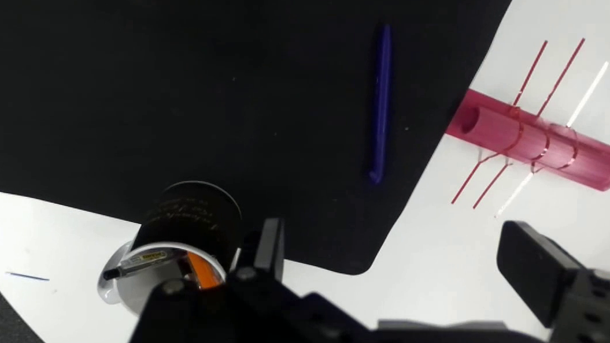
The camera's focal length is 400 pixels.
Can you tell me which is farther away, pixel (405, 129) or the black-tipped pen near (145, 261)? pixel (405, 129)
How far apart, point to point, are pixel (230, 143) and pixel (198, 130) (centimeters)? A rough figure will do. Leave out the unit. 3
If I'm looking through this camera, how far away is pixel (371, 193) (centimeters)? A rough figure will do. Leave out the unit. 39
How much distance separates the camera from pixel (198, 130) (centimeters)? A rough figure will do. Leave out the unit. 35
